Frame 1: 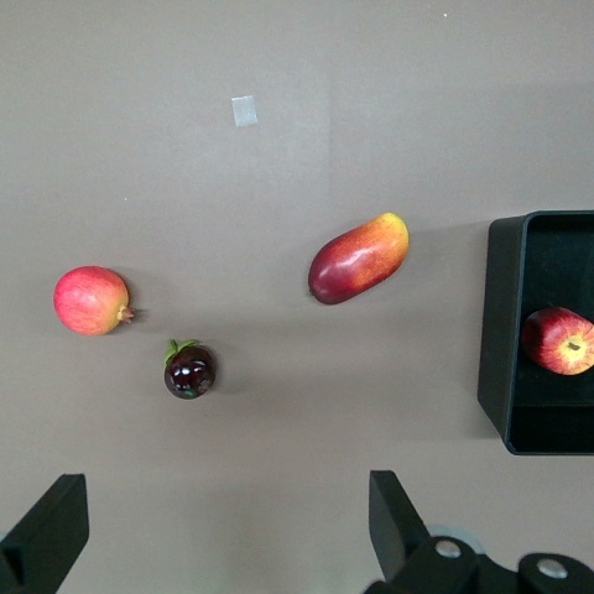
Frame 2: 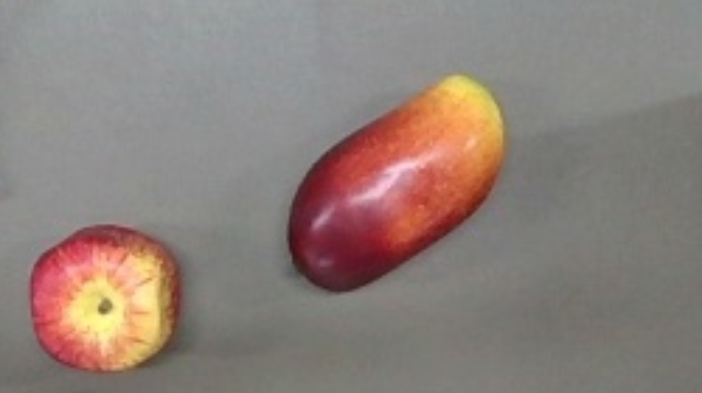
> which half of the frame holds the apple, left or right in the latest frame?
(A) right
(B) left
(B)
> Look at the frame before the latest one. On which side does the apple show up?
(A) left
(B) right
(B)
